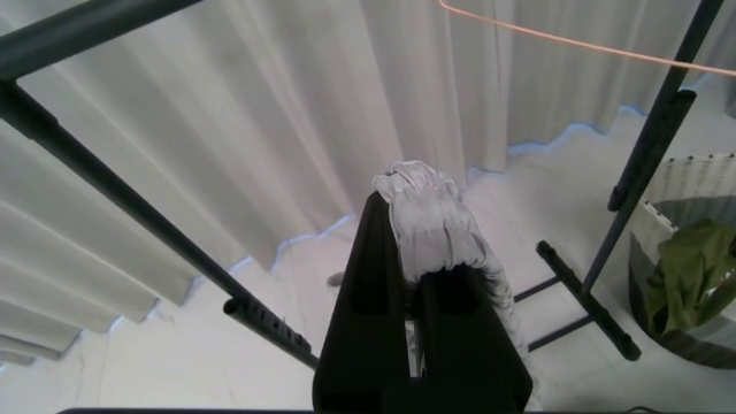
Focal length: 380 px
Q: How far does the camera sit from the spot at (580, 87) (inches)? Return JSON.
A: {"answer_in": 53.4}
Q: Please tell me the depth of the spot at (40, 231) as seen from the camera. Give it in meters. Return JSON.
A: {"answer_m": 1.104}
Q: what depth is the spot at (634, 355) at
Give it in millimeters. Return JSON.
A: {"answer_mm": 997}
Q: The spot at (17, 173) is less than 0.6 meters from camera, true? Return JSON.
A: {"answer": false}
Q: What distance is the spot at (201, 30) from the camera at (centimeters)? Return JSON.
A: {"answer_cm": 84.7}
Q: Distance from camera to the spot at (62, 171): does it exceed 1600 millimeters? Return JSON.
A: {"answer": false}
